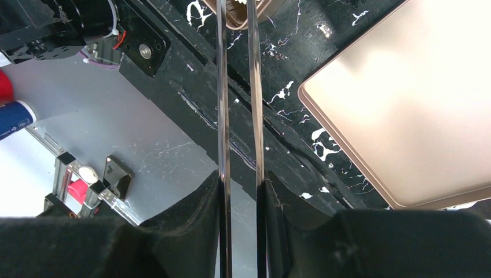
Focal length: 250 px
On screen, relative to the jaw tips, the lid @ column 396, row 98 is higher.
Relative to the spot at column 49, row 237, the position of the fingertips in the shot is higher.
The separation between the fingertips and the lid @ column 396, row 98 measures 185 mm.
